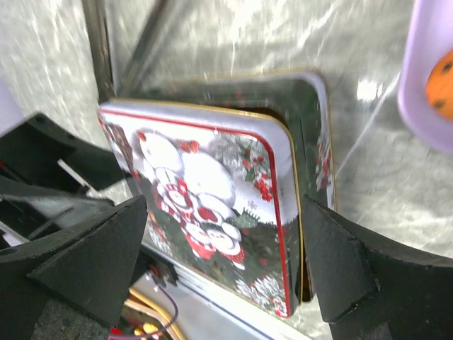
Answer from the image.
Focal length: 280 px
Operator: distance gripper fingertips→the lilac tray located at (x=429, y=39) (cm)?
Robot: 12.7 cm.
